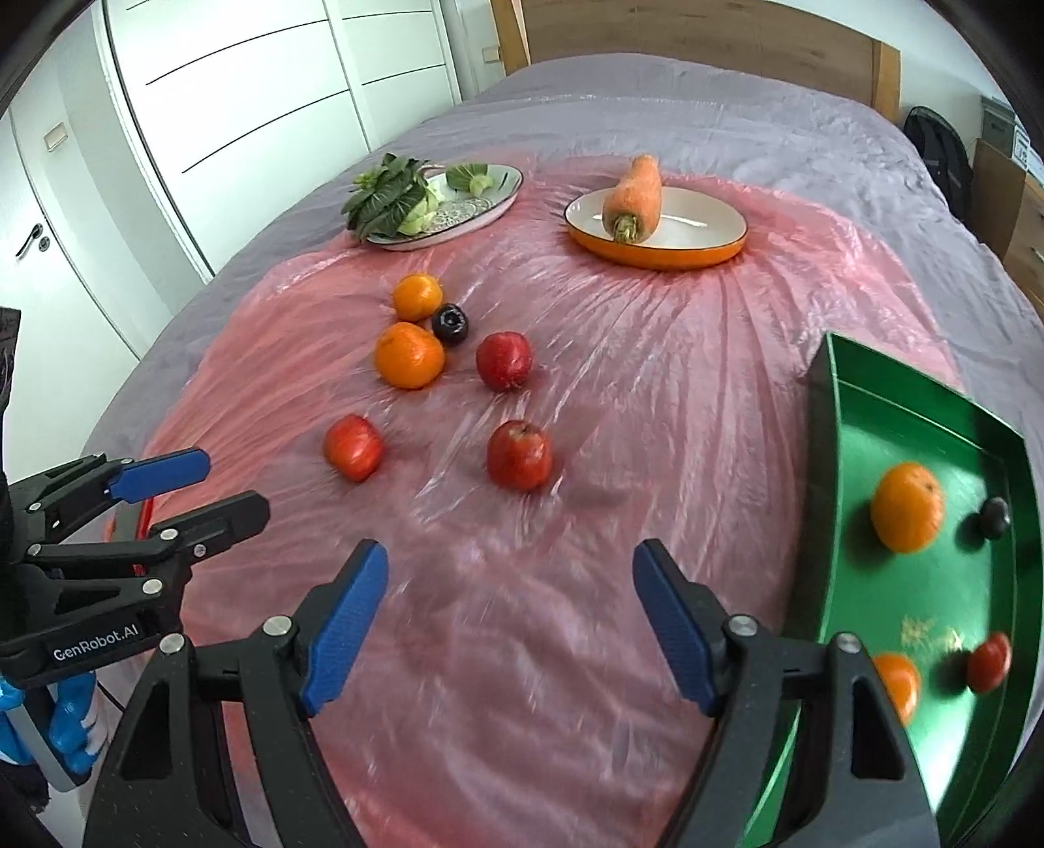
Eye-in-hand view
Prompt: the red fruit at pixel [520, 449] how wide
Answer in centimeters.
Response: approximately 3.0 centimeters

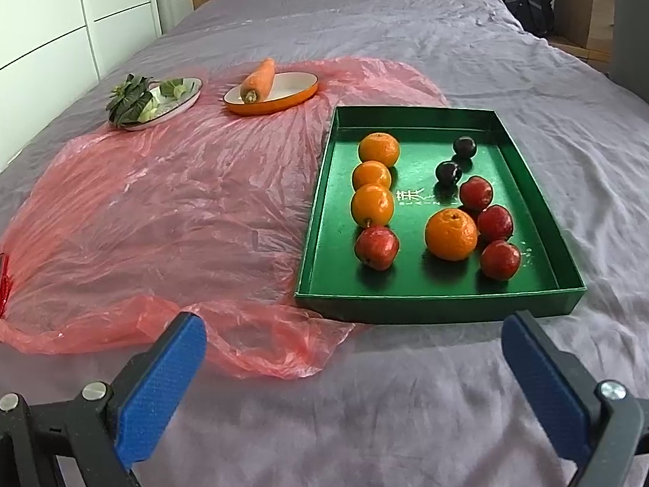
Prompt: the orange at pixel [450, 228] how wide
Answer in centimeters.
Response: approximately 4.4 centimeters

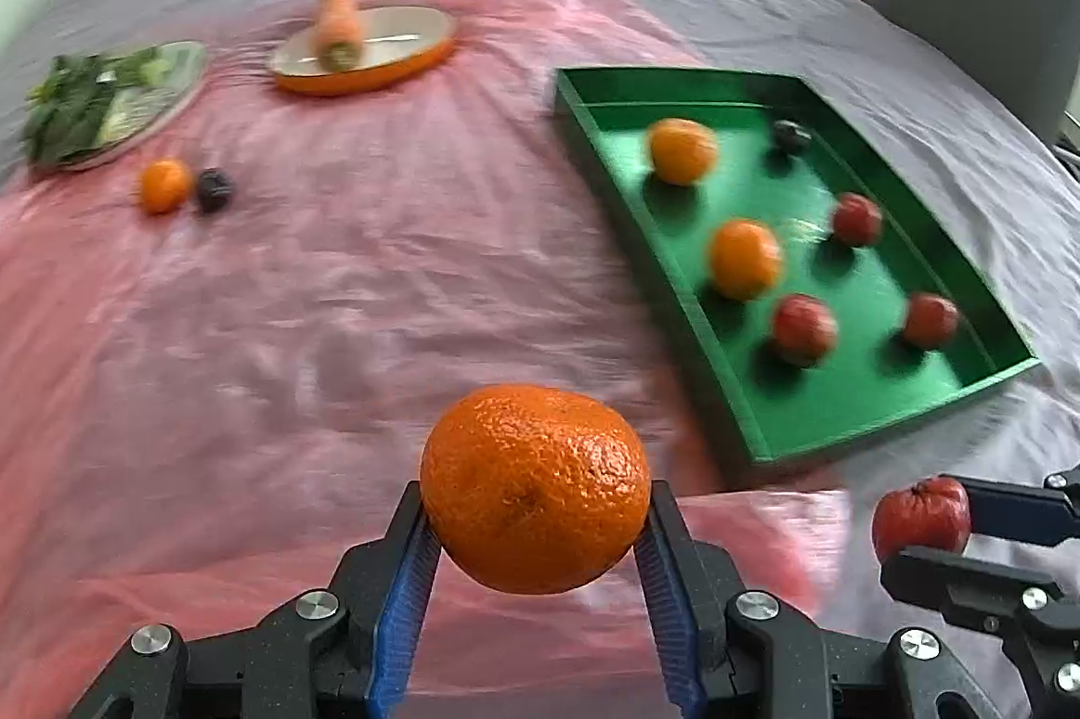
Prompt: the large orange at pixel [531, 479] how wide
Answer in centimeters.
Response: approximately 4.1 centimeters

